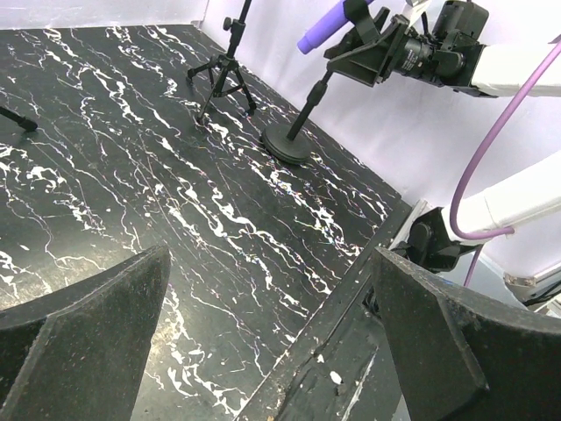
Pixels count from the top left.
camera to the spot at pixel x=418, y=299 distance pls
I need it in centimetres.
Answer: roughly 10.2 centimetres
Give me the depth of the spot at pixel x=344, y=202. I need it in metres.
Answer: roughly 0.675 metres
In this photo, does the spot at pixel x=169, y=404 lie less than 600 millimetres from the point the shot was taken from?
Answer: yes
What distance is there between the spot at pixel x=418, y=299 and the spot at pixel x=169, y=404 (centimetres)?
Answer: roughly 32.2 centimetres
